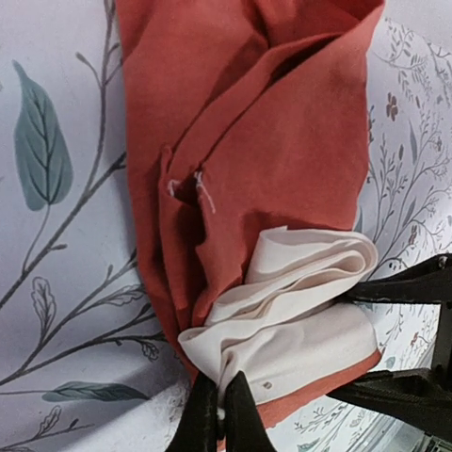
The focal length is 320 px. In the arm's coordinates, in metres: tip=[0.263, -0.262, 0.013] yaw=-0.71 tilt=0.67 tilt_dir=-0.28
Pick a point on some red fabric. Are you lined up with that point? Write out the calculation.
Red fabric: at (245, 89)
Where the gripper would land if lowered straight down: (199, 365)
Gap right in the picture ≈ 0.008 m
Gap up in the picture ≈ 0.087 m
Picture right, in the arm's axes = (cos(yaw), sin(yaw)) = (cos(-0.71), sin(-0.71)) = (0.758, -0.652)
Picture up, in the arm's axes = (-sin(yaw), cos(yaw)) = (0.652, 0.758)
Move = gap right · picture right + gap up · picture up = 0.008 · (0.758, -0.652) + 0.087 · (0.652, 0.758) = (0.063, 0.061) m
Goal = tip + move = (0.263, -0.262) + (0.063, 0.061) = (0.326, -0.201) m
Length of the move = √(0.063² + 0.061²) = 0.088 m
Lined up (within 0.02 m)? 0.088 ≥ 0.02, so no
